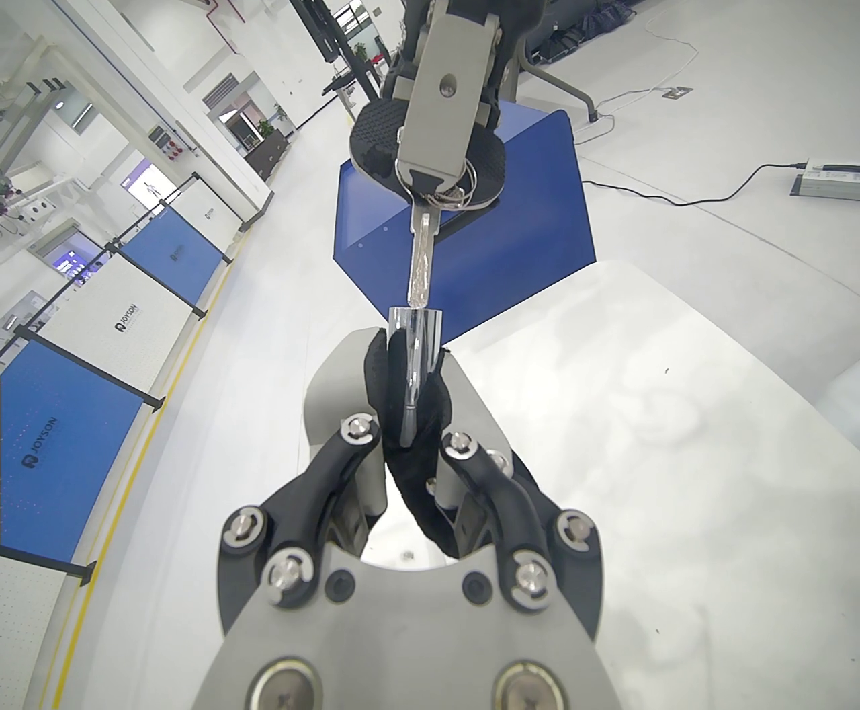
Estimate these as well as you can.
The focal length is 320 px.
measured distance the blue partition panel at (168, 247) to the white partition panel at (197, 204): 133.5 centimetres.
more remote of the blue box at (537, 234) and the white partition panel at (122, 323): The white partition panel.
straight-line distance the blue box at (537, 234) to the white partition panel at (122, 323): 384.3 centimetres.
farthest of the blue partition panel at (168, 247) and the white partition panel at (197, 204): The white partition panel.
